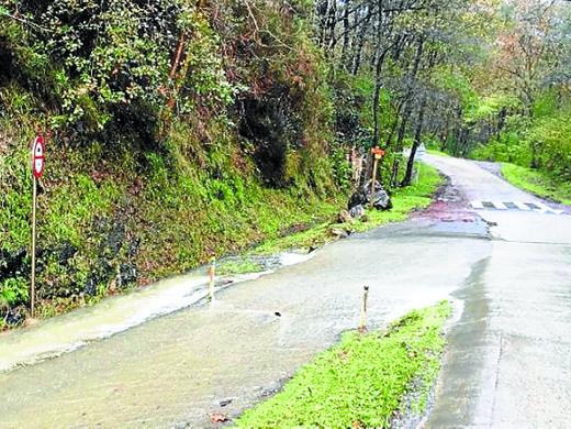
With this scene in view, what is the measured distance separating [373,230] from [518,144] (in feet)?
124

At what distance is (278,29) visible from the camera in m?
19.6

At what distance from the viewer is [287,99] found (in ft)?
68.8

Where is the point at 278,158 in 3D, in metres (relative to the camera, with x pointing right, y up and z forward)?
(-0.23, 1.78, 20.08)

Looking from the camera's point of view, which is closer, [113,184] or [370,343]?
[370,343]

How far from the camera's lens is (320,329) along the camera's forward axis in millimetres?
8333

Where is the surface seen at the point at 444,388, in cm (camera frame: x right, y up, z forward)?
(149, -163, 585)

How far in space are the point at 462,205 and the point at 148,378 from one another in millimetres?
19900

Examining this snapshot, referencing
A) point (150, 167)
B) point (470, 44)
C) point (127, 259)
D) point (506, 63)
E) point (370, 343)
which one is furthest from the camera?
point (506, 63)

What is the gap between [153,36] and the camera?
476 inches

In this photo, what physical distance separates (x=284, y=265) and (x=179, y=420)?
7508 mm

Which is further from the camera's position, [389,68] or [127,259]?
[389,68]

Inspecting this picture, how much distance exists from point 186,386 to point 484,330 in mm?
3538

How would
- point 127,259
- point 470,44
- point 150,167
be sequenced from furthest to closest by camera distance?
point 470,44
point 150,167
point 127,259

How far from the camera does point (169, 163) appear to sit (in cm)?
1390

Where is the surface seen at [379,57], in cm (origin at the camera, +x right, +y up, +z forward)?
(371, 619, 2471)

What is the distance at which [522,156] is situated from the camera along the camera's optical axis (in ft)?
160

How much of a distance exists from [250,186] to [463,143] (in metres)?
51.5

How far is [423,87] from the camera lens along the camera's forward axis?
2669 cm

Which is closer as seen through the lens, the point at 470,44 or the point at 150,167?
the point at 150,167

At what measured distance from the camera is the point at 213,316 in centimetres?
914

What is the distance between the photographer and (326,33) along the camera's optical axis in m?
26.4

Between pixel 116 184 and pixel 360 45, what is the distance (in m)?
16.8
